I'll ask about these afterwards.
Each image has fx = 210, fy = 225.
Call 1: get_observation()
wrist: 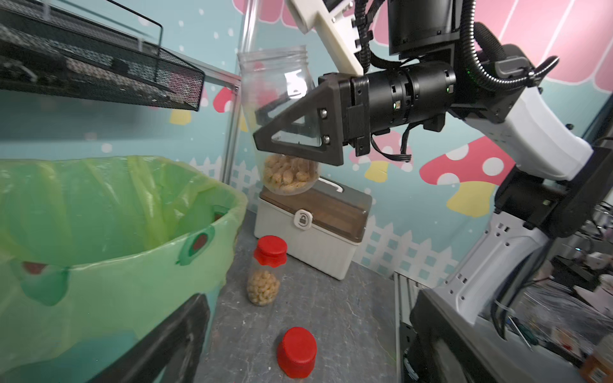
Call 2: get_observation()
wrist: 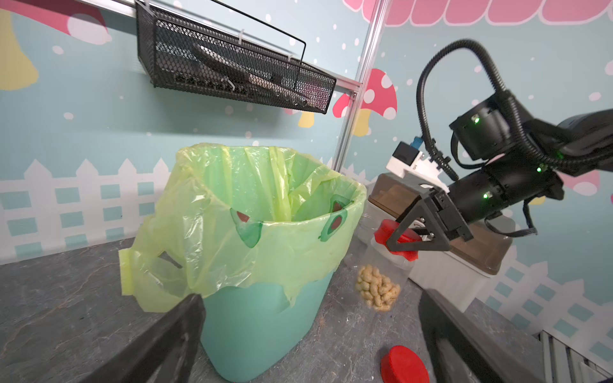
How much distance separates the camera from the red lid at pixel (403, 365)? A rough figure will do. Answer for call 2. 339 millimetres
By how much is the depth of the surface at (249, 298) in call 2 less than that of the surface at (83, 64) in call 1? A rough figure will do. 98 millimetres
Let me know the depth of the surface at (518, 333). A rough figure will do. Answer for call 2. 500 millimetres
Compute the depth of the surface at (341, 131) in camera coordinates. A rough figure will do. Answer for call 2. 890 millimetres
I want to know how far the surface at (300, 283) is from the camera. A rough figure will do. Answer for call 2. 240 millimetres
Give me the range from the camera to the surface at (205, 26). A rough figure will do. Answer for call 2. 417 millimetres
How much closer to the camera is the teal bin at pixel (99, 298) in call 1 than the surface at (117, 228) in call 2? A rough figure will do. 330 millimetres
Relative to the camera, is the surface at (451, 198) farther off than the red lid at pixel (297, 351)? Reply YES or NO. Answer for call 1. YES
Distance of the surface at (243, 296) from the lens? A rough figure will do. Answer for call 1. 472 millimetres
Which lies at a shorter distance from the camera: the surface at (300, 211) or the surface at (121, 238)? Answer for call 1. the surface at (121, 238)
